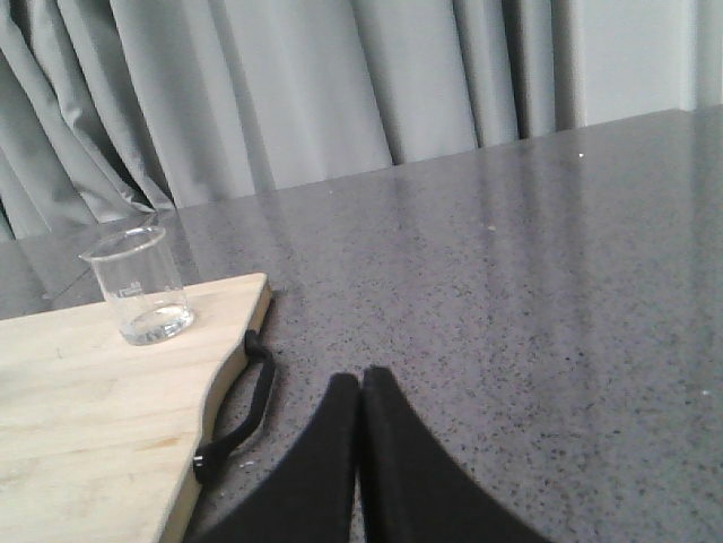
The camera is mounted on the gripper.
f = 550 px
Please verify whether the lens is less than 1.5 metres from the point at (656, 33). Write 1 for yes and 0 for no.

1

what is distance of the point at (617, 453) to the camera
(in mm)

Around 211 millimetres.

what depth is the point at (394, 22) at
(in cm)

Around 64.4 centimetres.

